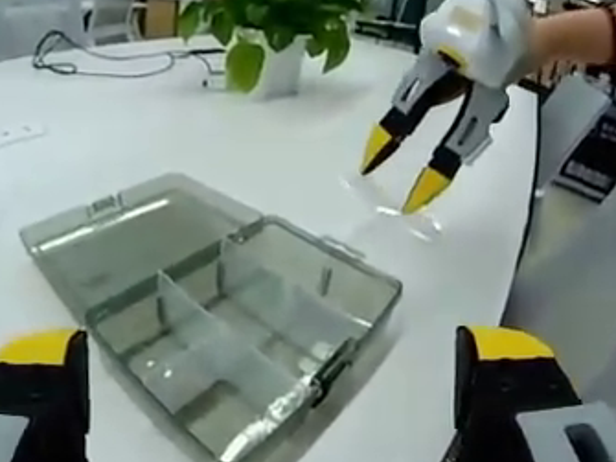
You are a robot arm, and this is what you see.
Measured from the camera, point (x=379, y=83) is 96.9 centimeters away.
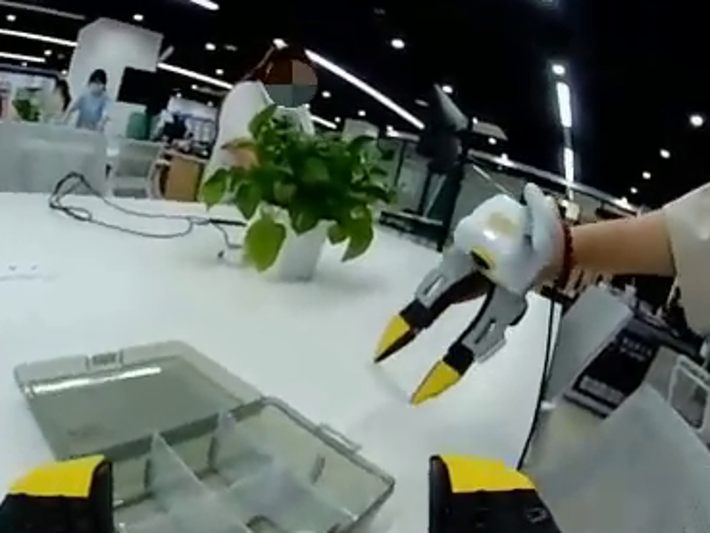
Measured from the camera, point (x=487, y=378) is 58.6 centimeters away.
